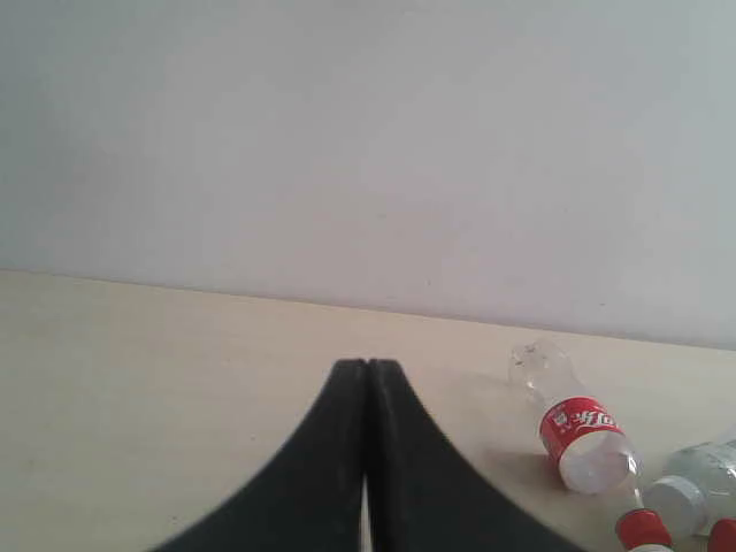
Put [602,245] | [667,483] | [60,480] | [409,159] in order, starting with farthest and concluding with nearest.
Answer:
[602,245] > [409,159] > [667,483] > [60,480]

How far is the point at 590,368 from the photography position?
679 millimetres

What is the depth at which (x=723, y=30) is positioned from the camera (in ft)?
2.136

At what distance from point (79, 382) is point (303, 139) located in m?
0.329

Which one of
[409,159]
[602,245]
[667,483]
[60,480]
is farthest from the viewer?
[602,245]

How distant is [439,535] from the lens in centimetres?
6.0

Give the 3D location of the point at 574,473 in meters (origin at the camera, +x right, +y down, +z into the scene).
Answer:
(0.162, 0.173, 0.445)

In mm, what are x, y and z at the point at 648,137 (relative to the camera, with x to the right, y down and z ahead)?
(340, -136, 689)

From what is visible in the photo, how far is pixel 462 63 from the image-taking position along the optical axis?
628 millimetres

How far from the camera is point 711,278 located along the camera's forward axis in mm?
778

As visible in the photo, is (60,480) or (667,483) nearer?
(60,480)

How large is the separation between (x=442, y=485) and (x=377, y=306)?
0.657 m

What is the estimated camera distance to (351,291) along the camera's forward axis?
71.4cm

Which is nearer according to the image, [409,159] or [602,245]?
[409,159]

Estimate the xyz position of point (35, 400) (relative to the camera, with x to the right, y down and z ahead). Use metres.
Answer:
(-0.263, 0.120, 0.456)

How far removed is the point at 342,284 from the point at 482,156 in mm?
231

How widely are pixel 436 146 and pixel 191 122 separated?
27.5 cm

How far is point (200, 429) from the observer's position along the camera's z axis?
0.454m

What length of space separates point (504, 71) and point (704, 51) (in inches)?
9.36

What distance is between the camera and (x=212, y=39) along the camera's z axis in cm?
58.8

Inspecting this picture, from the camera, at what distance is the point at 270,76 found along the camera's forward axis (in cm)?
60.8

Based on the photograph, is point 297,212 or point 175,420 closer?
point 175,420

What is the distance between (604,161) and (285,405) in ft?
1.559
